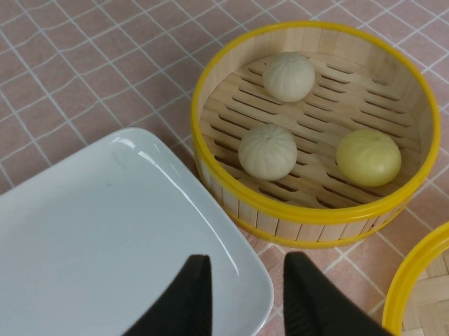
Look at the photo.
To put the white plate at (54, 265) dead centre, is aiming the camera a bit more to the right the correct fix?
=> No.
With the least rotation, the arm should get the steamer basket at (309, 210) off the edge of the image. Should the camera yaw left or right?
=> Left.
